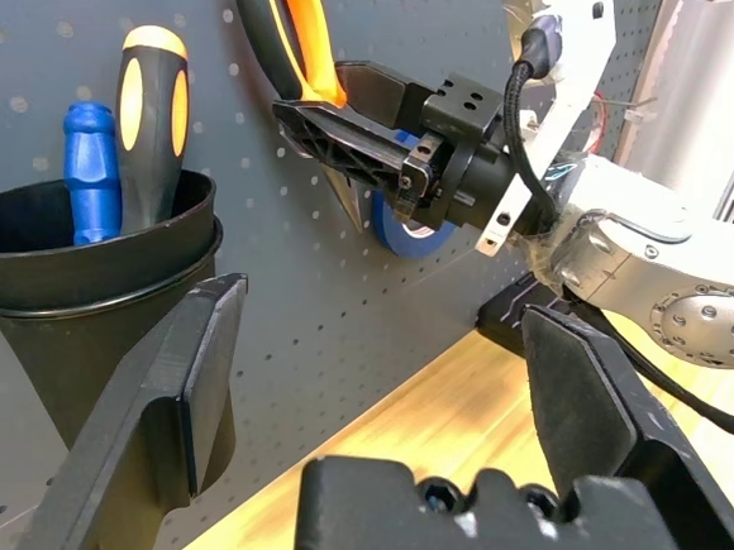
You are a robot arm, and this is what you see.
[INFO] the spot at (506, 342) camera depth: 55.0 centimetres
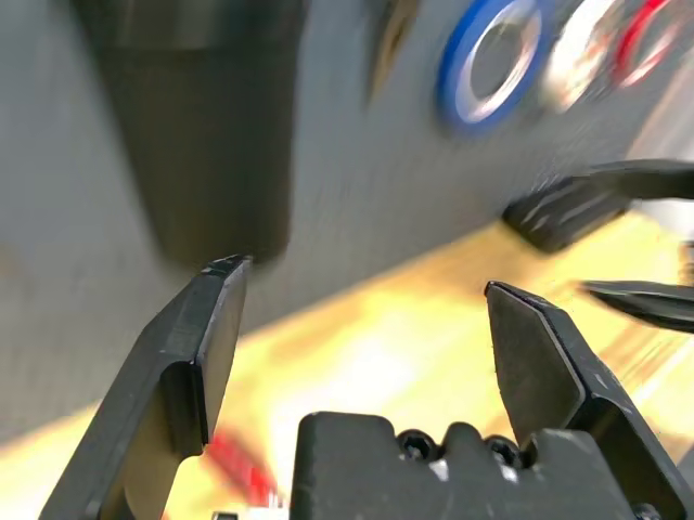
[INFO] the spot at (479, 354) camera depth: 39.4 centimetres
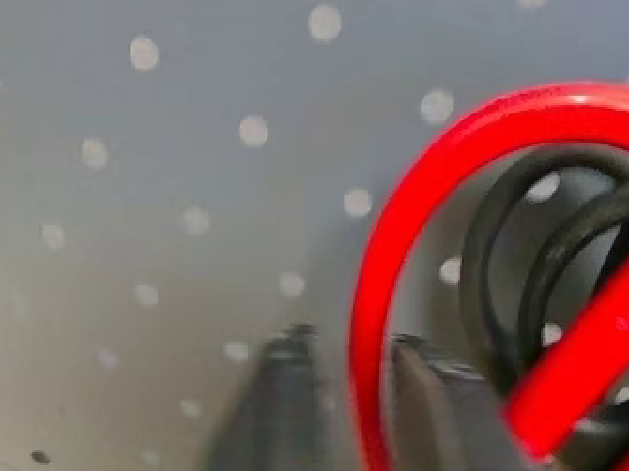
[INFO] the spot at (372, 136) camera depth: 13.6 centimetres
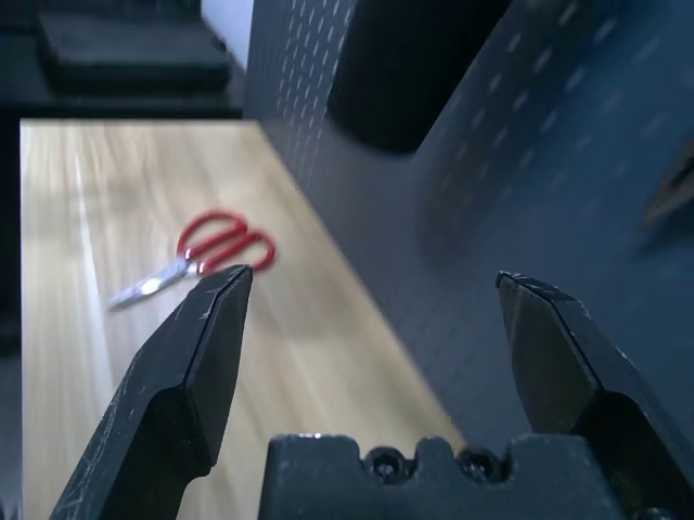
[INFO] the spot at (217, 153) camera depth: 56.4 centimetres
